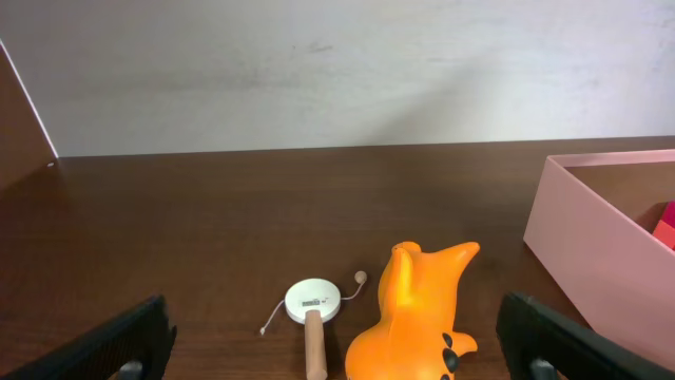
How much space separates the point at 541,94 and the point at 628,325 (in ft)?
1.470

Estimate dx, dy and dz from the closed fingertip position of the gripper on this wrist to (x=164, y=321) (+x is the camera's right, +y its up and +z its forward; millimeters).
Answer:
(-46, -1, -4)

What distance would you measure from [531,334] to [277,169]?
0.505 meters

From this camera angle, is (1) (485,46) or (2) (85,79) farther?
(2) (85,79)

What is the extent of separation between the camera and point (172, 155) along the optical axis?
63.5cm

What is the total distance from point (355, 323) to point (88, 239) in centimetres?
35.2

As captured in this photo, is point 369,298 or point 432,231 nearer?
point 369,298

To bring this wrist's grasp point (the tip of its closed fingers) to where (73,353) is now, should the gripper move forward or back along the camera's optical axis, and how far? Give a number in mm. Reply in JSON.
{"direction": "back", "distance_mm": 32}

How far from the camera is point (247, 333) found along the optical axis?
291 mm

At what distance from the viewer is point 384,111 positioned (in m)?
0.592

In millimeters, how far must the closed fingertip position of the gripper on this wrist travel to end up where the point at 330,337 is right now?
208

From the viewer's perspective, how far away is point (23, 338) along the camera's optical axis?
11.66 inches

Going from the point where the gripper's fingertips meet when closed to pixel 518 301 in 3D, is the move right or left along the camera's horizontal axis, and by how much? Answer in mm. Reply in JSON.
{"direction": "right", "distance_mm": 47}

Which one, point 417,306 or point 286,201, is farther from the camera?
point 286,201

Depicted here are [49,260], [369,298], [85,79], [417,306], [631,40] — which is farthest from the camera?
[85,79]

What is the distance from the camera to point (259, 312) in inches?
12.17

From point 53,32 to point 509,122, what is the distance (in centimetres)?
77.2

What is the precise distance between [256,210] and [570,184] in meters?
0.352

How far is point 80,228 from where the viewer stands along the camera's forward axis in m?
0.441

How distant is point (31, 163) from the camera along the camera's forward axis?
603 millimetres

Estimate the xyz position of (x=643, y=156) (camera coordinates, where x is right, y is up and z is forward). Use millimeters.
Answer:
(295, 33, 327)

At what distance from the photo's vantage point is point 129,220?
0.452 m

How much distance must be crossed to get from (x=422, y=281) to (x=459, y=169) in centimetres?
32.1

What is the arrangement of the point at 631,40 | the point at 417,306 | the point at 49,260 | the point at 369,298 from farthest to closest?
the point at 631,40 > the point at 49,260 > the point at 369,298 > the point at 417,306

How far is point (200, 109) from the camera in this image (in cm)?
59.9

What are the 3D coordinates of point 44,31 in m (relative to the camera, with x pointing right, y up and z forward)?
(-0.471, 0.257, 0.544)

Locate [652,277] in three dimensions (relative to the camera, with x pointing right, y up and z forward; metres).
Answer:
(0.195, -0.053, 0.210)
